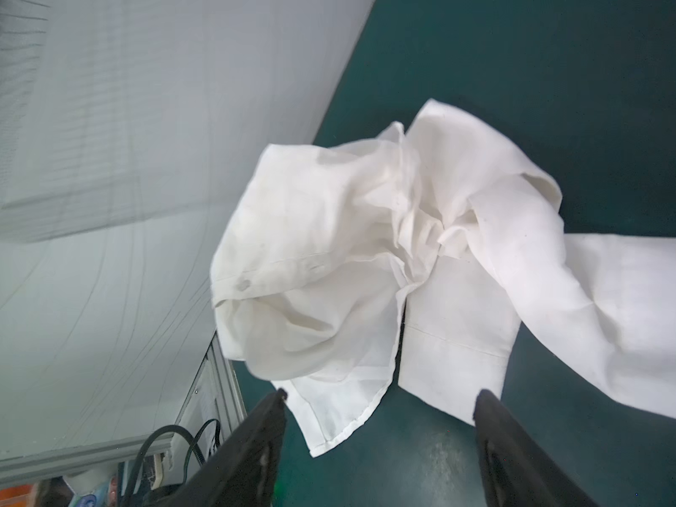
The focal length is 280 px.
Question: Can you see whether the surface at x=300, y=16 or the surface at x=245, y=470 is farther from the camera?
A. the surface at x=300, y=16
B. the surface at x=245, y=470
Answer: A

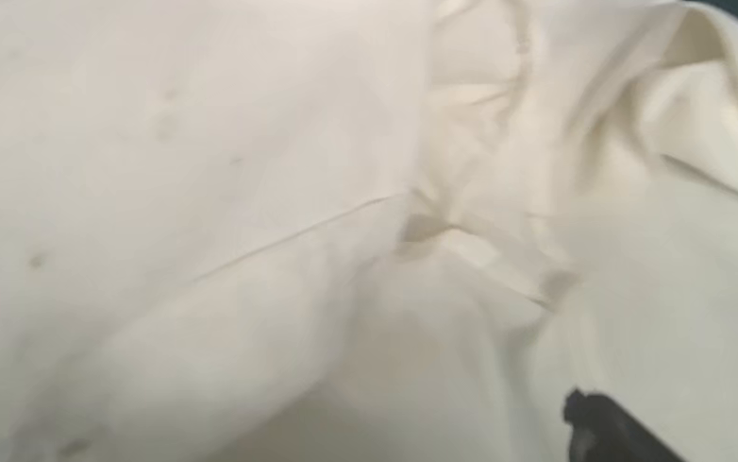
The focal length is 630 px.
Question: Can you see whether the surface at x=310, y=74 or the surface at x=657, y=77 is farther from the camera?
A. the surface at x=310, y=74
B. the surface at x=657, y=77
Answer: B

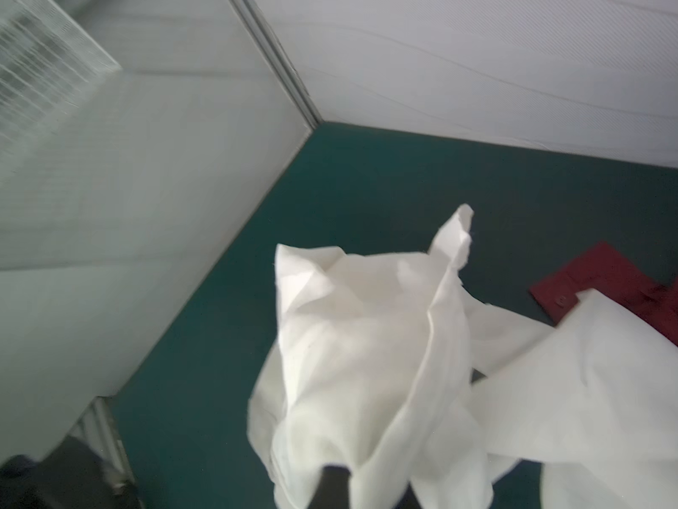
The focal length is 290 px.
Question: Can you see whether the surface at x=658, y=185 or the surface at x=398, y=191 is farther from the camera?
A. the surface at x=658, y=185
B. the surface at x=398, y=191
Answer: B

